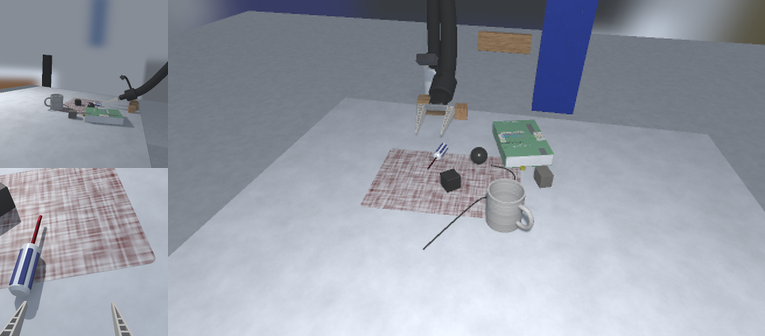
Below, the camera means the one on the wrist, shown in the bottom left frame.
**To grab the screwdriver, do I steer left or right?
A. right B. left**
B

**What is the projected distance from the fingertips to the screwdriver along the approach direction?
A. 0.093 m B. 0.043 m**
B

**In the wrist camera, up or down from the end effector centerline, how far is the screwdriver?**
Up by 0.011 m.

